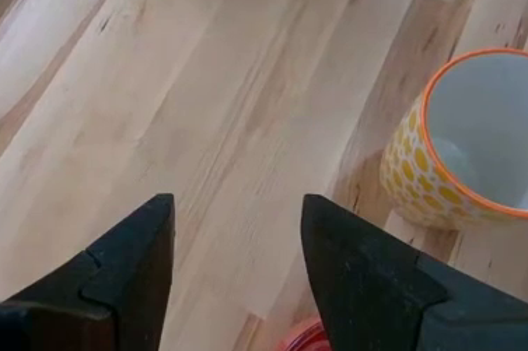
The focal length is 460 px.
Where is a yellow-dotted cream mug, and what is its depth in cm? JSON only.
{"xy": [500, 153], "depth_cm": 27.5}
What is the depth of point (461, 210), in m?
0.221
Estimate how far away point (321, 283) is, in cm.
9.2
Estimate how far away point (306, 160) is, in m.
0.320
